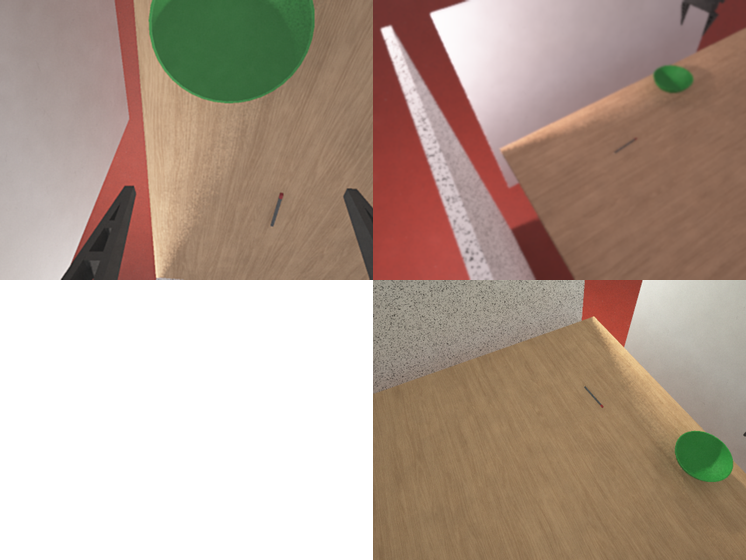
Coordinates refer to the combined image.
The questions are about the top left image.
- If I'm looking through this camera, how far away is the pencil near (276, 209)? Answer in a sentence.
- The z-distance from the camera to the pencil near (276, 209) is 54.7 centimetres.
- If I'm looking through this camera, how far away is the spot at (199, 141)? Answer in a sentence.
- The z-distance from the camera to the spot at (199, 141) is 45.5 centimetres.
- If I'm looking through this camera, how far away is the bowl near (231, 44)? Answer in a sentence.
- The z-distance from the camera to the bowl near (231, 44) is 33.6 centimetres.
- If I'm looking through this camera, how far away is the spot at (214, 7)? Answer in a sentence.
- The z-distance from the camera to the spot at (214, 7) is 31.0 centimetres.
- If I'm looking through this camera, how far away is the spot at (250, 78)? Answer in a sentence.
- The z-distance from the camera to the spot at (250, 78) is 33.6 centimetres.
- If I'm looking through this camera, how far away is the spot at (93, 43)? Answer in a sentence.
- The z-distance from the camera to the spot at (93, 43) is 87.9 centimetres.
